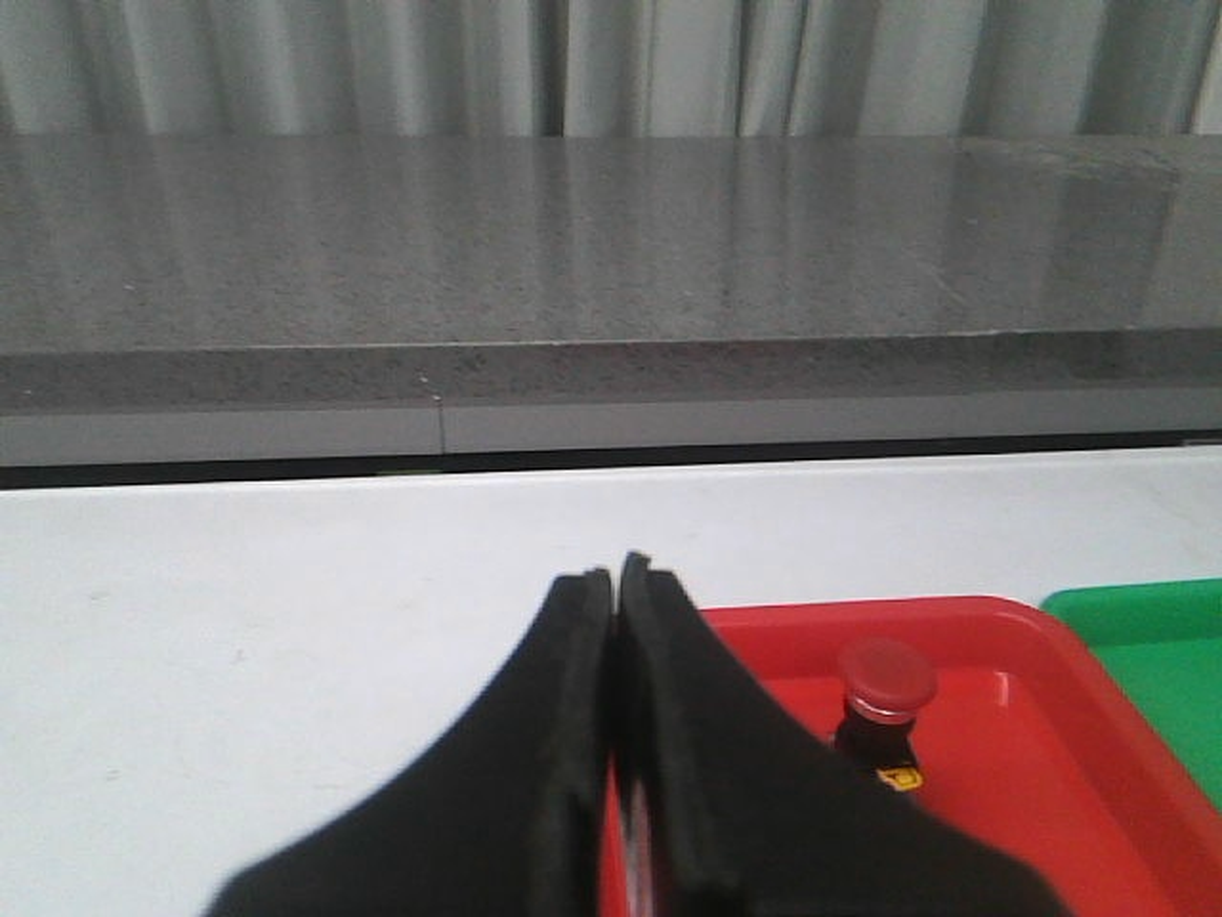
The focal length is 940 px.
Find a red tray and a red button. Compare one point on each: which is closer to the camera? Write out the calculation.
Red tray: at (1041, 763), depth ≈ 43.4 cm
Red button: at (888, 677), depth ≈ 37.0 cm
Compare the depths: 37.0 < 43.4
Answer: red button
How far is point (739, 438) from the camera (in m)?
0.639
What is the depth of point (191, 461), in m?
0.609
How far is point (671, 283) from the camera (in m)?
0.691
